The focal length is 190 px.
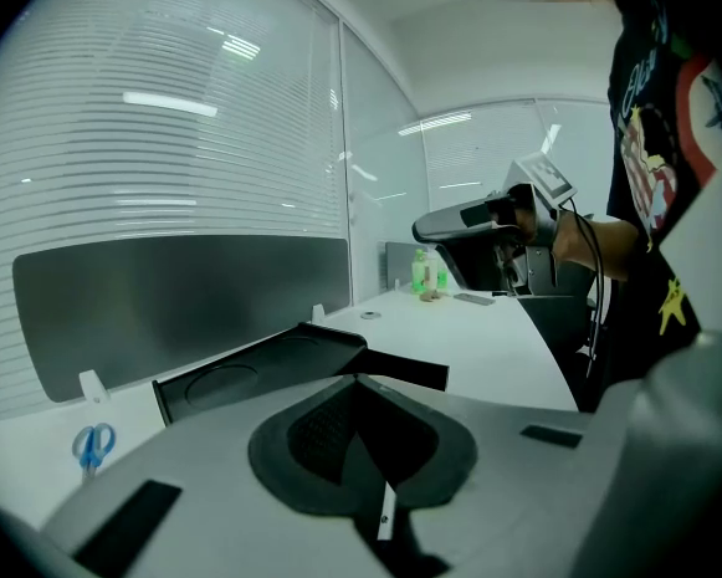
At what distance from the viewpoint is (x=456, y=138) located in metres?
1.340

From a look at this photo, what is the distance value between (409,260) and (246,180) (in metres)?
0.936

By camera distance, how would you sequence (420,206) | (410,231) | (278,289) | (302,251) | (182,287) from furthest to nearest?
(420,206) > (410,231) > (302,251) > (278,289) > (182,287)

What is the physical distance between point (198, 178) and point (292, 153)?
281 mm

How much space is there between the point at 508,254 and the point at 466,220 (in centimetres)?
7.2

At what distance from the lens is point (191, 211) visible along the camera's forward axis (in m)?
0.272

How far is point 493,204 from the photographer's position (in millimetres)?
158

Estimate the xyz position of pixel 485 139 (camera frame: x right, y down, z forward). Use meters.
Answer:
(1.102, -1.289, 1.205)

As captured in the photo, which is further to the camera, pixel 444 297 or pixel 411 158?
pixel 411 158

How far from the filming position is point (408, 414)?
0.067 meters

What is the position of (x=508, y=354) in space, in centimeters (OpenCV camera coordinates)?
(29.6, 13.2, 31.3)

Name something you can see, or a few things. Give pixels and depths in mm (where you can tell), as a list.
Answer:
- box [247, 377]: 179 mm
- scissors [95, 444]

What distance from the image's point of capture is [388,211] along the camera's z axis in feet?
3.068

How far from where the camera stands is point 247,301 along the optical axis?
0.361 meters

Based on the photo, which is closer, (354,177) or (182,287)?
(182,287)

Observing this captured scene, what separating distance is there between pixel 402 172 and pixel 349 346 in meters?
1.194

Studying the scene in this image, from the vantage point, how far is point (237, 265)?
337 mm

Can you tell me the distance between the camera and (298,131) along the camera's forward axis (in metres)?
0.451
